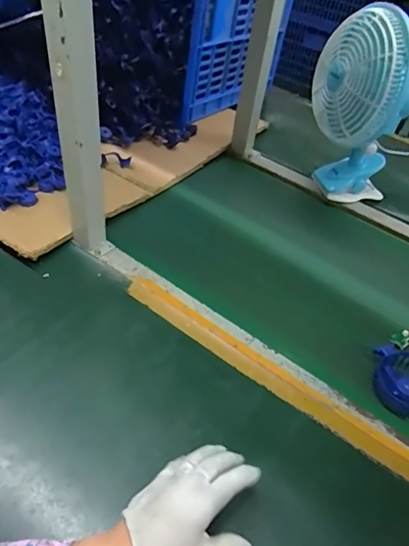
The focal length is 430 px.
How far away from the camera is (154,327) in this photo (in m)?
0.584

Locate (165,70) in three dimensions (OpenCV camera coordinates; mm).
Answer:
(-84, -434, 975)

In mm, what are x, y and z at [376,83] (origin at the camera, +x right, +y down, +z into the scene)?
(255, -279, 670)

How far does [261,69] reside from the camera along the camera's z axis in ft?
2.662

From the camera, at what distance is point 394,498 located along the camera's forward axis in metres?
0.440

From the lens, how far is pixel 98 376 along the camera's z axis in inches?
20.44

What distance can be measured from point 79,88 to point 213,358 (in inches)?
14.36

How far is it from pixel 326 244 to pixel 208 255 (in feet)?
0.687

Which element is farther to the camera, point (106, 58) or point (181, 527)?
point (106, 58)

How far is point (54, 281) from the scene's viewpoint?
0.630 m

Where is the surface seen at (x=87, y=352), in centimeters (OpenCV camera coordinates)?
(-15.0, 10.2, 54.1)

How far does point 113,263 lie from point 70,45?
29.2cm

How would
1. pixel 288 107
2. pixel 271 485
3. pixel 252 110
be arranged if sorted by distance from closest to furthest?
pixel 271 485 → pixel 252 110 → pixel 288 107

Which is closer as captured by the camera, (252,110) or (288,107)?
(252,110)

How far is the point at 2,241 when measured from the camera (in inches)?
25.53

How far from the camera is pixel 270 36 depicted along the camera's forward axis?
30.94 inches

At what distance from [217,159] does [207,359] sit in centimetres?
50.3

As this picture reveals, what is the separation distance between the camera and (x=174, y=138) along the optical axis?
91.2 cm

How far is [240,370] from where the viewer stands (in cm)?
54.8

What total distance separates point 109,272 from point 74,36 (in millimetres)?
301

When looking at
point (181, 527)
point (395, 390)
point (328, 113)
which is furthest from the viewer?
point (328, 113)

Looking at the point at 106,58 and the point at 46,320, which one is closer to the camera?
the point at 46,320

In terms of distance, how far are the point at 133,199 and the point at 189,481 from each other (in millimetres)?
517
